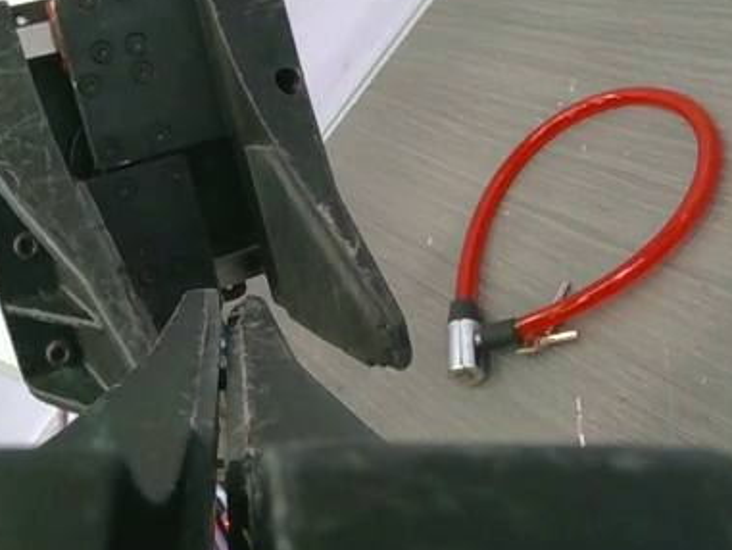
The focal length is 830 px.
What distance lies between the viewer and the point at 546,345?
0.575m

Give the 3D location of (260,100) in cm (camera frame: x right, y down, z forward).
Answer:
(-2.7, -4.4, 20.7)

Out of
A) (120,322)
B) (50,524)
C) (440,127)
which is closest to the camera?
(50,524)

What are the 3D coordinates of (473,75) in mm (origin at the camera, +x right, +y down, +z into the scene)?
(95, -181, 765)

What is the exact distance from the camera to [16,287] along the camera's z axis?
0.201 m

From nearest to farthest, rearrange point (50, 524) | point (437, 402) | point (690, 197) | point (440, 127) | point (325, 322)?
point (50, 524) → point (325, 322) → point (690, 197) → point (437, 402) → point (440, 127)

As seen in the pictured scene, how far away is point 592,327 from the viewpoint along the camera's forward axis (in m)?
0.564

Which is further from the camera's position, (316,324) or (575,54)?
(575,54)

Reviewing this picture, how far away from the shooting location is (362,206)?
2.522ft

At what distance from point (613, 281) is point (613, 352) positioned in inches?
1.75

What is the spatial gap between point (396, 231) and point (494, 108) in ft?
0.440

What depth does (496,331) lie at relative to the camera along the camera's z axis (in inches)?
22.94

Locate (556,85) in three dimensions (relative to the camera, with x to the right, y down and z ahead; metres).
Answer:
(0.151, -0.154, 0.692)

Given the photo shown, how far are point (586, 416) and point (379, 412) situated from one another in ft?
0.523

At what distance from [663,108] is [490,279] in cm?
16.9

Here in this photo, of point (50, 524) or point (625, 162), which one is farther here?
point (625, 162)

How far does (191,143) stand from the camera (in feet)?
0.732

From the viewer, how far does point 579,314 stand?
1.881 feet

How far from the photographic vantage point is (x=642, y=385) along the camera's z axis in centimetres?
52.5

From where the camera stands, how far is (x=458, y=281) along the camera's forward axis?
63.2 cm

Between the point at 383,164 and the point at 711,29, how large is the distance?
0.289 meters

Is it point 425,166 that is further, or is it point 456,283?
point 425,166
